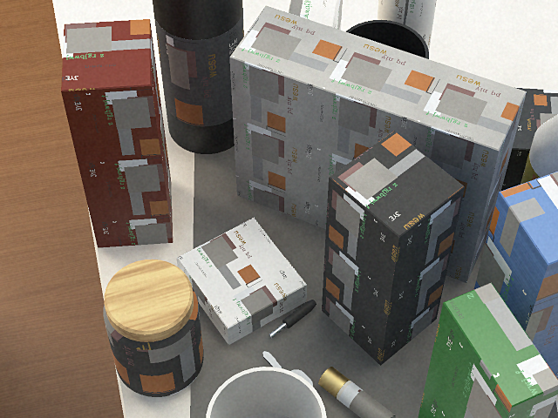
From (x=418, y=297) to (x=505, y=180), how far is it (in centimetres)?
18.1

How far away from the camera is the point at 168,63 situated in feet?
3.17

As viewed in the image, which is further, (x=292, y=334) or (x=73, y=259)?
(x=73, y=259)

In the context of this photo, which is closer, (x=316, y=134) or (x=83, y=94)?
(x=83, y=94)

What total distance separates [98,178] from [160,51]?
0.14 metres

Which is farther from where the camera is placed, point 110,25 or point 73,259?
point 73,259

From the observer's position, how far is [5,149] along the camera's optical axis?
6.146 ft

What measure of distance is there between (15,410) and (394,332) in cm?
86.2

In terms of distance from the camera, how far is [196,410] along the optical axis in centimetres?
89.3

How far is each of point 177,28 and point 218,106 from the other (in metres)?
0.10

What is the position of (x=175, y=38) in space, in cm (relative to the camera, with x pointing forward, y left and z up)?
(93.5, 8.6, 14.2)

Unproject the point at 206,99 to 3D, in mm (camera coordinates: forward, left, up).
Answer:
(989, 64, 97)

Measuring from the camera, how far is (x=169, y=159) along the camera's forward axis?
41.22 inches

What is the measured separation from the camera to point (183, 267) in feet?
3.09

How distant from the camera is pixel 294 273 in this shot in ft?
3.07

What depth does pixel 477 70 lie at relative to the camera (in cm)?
111.4

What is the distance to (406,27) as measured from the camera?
997 millimetres

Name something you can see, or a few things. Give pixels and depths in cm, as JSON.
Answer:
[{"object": "jar", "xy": [153, 327], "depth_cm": 82.1}]
